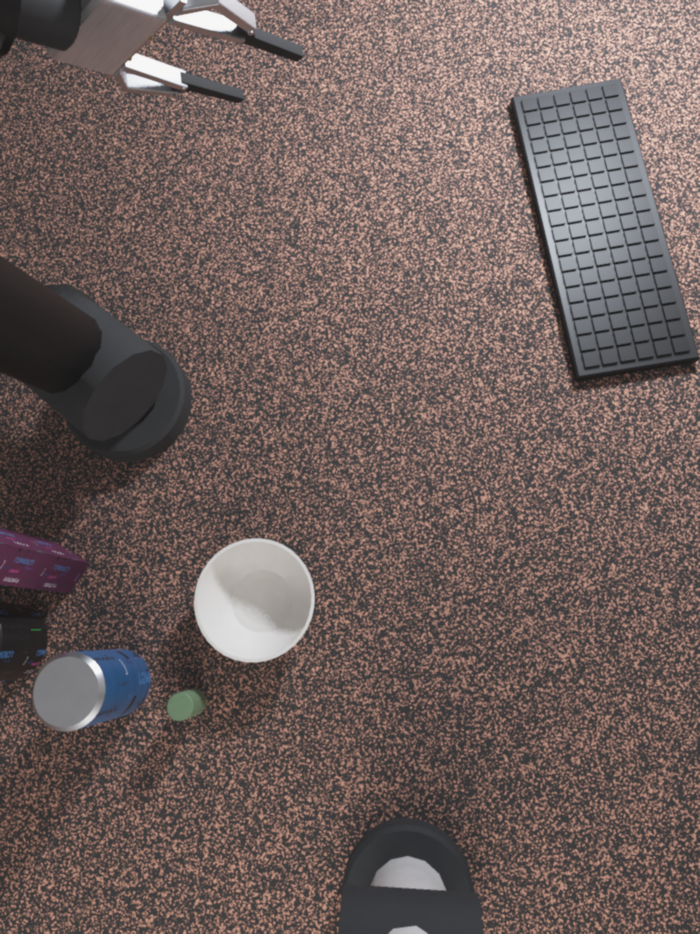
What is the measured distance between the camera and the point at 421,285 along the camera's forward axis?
0.802 metres

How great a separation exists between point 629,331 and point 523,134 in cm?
26.9

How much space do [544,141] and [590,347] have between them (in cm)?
25.7

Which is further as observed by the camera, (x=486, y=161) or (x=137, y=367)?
(x=486, y=161)

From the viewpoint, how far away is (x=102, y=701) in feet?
1.985

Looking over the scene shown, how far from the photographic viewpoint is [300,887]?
0.668 meters

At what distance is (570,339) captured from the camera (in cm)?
76.0

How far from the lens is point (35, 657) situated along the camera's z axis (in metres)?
0.713

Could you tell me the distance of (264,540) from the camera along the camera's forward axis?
0.701 m

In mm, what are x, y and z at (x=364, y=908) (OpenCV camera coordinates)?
(10, 313, 500)

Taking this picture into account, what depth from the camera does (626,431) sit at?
746 millimetres

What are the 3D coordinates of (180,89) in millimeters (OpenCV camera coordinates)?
(-149, -330, 617)

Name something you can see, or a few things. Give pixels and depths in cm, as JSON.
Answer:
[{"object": "bowl", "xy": [254, 600], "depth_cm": 72.9}, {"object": "can", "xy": [89, 688], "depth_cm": 60.5}]

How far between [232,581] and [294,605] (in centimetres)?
6.9

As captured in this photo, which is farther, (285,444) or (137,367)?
(285,444)

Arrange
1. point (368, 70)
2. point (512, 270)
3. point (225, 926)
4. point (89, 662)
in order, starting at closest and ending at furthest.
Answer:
point (89, 662), point (225, 926), point (512, 270), point (368, 70)

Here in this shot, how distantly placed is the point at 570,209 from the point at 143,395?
510mm

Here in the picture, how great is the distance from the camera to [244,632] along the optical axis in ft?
2.358
